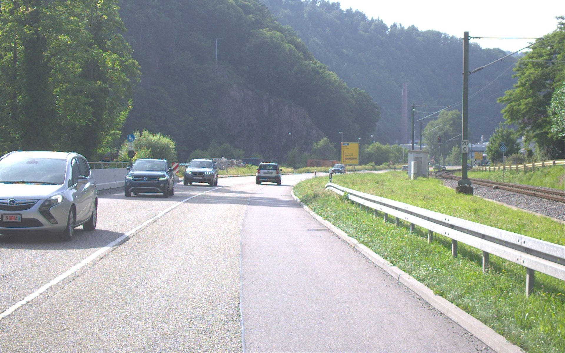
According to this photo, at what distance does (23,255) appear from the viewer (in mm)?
15705

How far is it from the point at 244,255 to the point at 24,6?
167ft

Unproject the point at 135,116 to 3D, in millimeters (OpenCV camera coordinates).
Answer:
(-10523, -4028, 73101)

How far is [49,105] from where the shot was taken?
58684mm

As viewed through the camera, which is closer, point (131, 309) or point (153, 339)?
point (153, 339)

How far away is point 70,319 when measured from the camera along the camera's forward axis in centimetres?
971

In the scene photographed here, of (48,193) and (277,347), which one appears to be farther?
(48,193)

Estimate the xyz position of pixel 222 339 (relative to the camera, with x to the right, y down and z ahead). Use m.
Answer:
(-0.50, 1.44, 8.73)

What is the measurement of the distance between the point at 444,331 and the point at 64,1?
51.7 metres

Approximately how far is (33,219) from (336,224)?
7.98m

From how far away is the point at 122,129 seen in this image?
7017 cm

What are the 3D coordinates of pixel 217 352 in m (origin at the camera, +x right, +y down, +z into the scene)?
(-0.51, 1.43, 8.10)

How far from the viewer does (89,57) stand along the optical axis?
6030cm

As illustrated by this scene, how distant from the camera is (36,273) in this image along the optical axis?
44.6 ft

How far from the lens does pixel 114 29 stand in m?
69.4

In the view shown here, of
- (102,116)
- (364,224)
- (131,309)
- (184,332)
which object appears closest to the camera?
(184,332)

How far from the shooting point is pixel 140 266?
1453 cm

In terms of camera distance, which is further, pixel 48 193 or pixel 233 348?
pixel 48 193

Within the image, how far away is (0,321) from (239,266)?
5.46 metres

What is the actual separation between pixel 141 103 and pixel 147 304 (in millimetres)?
62004

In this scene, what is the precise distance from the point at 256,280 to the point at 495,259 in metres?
3.01

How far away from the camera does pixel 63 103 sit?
71296mm

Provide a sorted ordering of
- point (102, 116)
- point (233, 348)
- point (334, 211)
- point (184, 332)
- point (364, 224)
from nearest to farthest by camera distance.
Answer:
point (233, 348), point (184, 332), point (364, 224), point (334, 211), point (102, 116)
